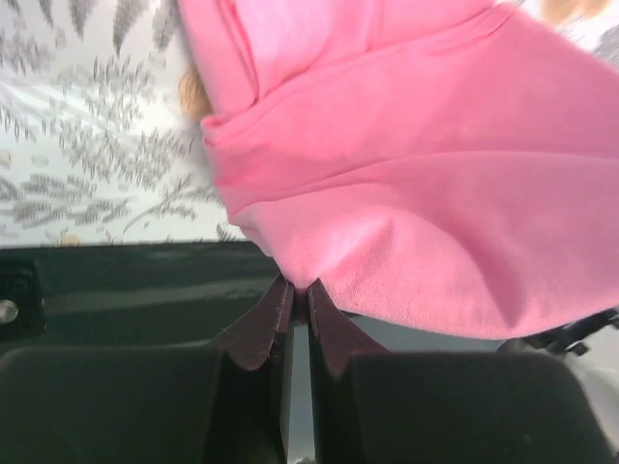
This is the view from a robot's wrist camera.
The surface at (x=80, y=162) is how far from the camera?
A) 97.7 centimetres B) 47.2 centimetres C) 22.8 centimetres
C
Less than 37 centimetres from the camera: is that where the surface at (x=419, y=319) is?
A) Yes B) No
A
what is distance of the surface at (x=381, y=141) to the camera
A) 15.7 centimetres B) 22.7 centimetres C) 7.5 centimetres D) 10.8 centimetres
B
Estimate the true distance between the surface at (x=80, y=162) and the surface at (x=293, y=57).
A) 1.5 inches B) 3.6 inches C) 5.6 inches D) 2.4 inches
C
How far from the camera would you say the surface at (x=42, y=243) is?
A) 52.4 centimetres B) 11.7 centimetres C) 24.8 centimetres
C
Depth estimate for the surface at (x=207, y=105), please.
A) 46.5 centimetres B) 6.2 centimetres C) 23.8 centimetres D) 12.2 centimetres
C
